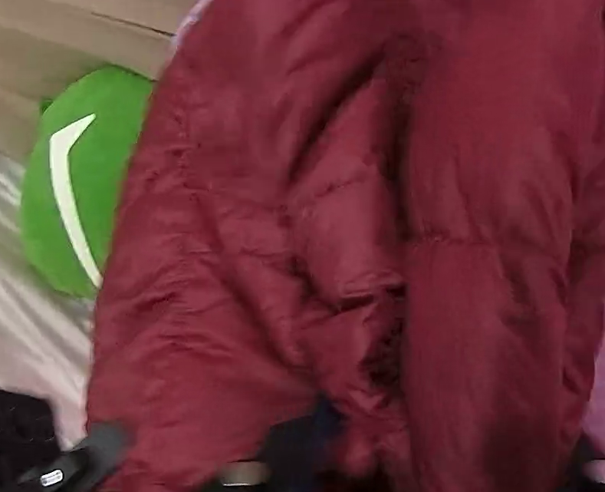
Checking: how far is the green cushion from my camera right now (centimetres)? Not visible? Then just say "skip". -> Roughly 67.4 centimeters
